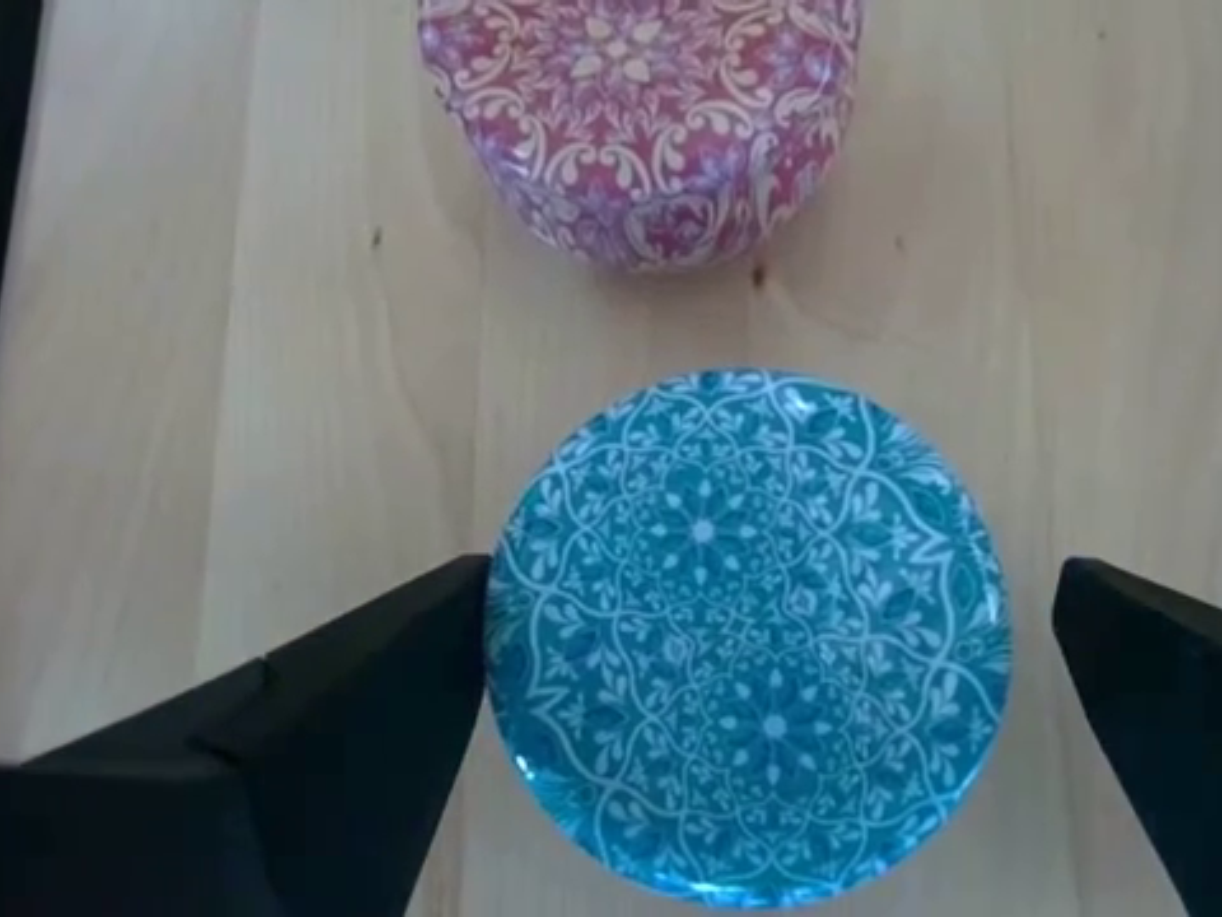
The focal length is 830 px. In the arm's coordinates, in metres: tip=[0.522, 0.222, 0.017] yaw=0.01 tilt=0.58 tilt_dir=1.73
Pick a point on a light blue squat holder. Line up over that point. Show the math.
Light blue squat holder: at (752, 640)
Where the gripper would land: (789, 598)
Gap right in the image: about -0.004 m
Gap up in the image: about -0.005 m
Image right, in the arm's axes = (cos(yaw), sin(yaw)) = (cos(0.01), sin(0.01)) = (1.000, 0.010)
Image up, in the arm's axes = (-sin(yaw), cos(yaw)) = (-0.010, 1.000)
Move = gap right * image right + gap up * image up = -0.004 * (1.000, 0.010) + (-0.005) * (-0.010, 1.000) = (-0.004, -0.005) m
New position = tip + move = (0.522, 0.222) + (-0.004, -0.005) = (0.518, 0.217) m
Distance to move = sqrt((-0.004)^2 + (-0.005)^2) = 0.006 m
Lined up before the move (within 0.02 m)? 0.006 < 0.02, so yes
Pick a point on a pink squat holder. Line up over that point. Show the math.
Pink squat holder: at (642, 115)
Where the gripper would land: (789, 598)
Gap right in the image: about -0.017 m
Gap up in the image: about 0.060 m
Image right, in the arm's axes = (cos(yaw), sin(yaw)) = (cos(0.01), sin(0.01)) = (1.000, 0.010)
Image up, in the arm's axes = (-sin(yaw), cos(yaw)) = (-0.010, 1.000)
Move = gap right * image right + gap up * image up = -0.017 * (1.000, 0.010) + 0.060 * (-0.010, 1.000) = (-0.018, 0.060) m
New position = tip + move = (0.522, 0.222) + (-0.018, 0.060) = (0.504, 0.282) m
Distance to move = sqrt((-0.018)^2 + 0.060^2) = 0.063 m
Lined up before the move (within 0.02 m)? 0.063 >= 0.02, so no
